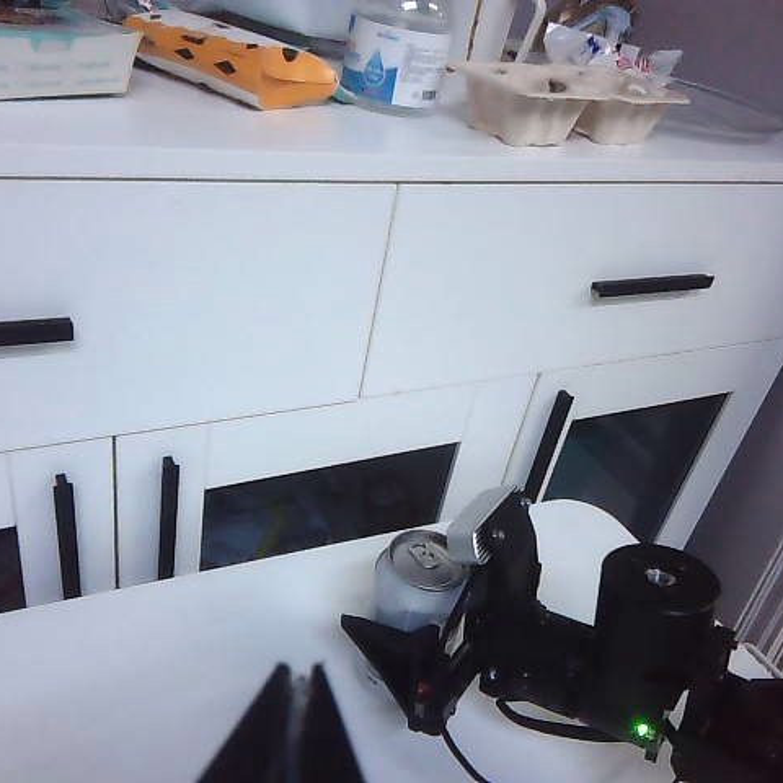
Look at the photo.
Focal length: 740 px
Query: Pretend the robot grabs the can at pixel 420,579 and brings it to the handle at pixel 39,330. Does the gripper carry it left or right in the frame?
A) left
B) right
Result: A
Query: If you start at the handle at pixel 39,330 and move toward the can at pixel 420,579 in the picture, do you go down or up?
A) up
B) down
Result: B
